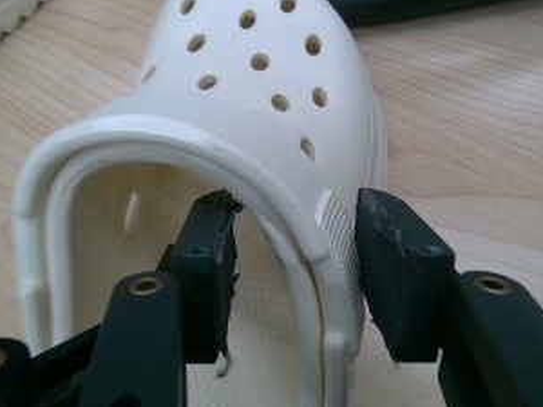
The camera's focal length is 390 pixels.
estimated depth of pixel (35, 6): 10.0in.
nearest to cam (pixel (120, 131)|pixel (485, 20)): Pixel (120, 131).
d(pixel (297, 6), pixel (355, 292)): 4.0in.
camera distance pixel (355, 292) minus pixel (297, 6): -2.0in.
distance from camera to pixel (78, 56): 9.3in.
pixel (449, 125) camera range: 7.6in.
